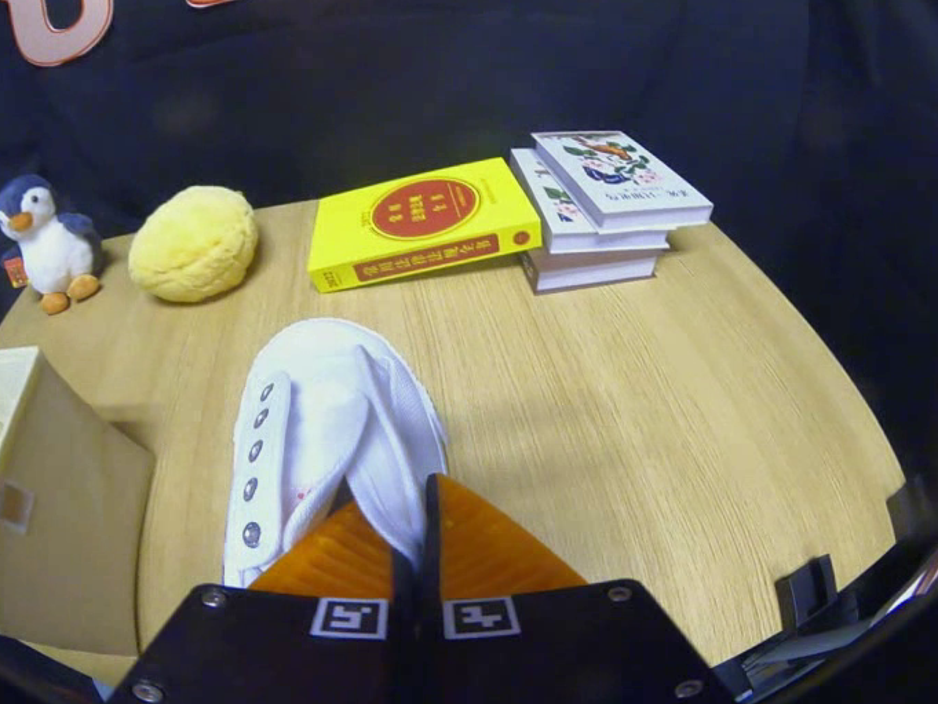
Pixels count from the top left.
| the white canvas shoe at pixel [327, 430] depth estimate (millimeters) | 133 |
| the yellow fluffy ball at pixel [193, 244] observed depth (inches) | 18 |
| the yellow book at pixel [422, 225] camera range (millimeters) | 485 |
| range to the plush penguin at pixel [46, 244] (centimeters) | 49 |
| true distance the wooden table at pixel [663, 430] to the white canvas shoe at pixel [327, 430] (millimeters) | 299 |
